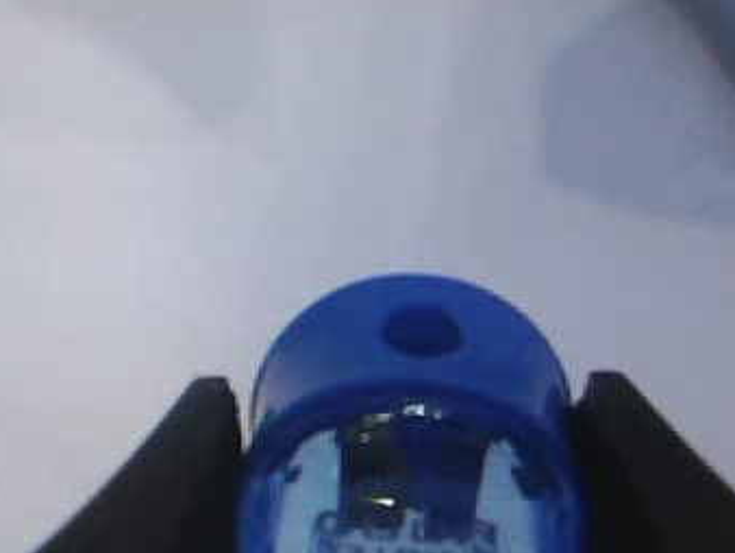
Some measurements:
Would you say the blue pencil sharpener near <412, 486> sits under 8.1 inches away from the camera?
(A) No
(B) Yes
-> B
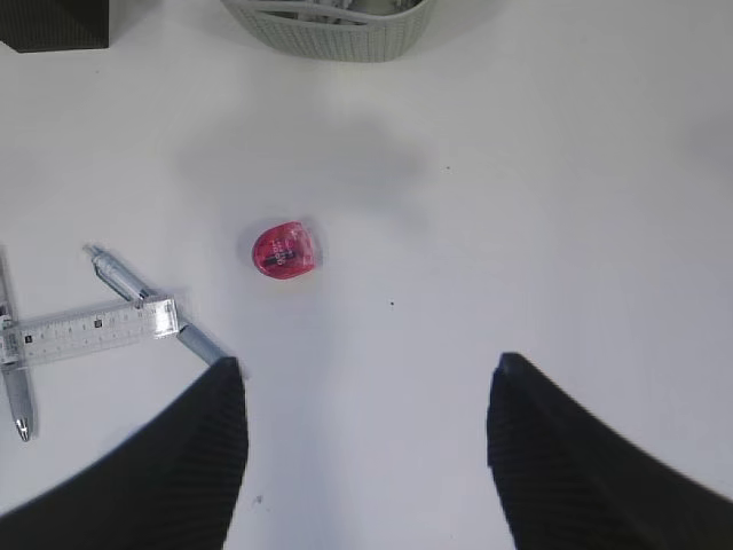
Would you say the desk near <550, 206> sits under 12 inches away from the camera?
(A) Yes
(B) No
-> B
